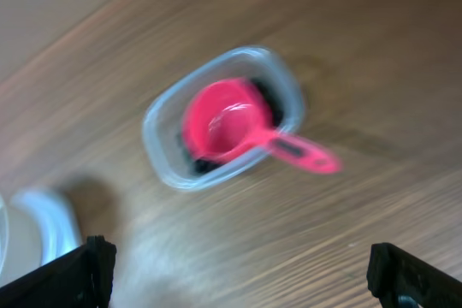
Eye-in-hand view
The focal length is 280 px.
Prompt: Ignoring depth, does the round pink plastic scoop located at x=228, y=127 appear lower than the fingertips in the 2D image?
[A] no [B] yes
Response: [A]

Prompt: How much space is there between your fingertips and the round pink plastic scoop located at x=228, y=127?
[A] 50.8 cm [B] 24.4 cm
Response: [B]

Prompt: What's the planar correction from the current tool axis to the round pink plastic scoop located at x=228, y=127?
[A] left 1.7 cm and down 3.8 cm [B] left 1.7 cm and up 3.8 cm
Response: [A]

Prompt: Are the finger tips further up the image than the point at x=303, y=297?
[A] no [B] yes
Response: [B]

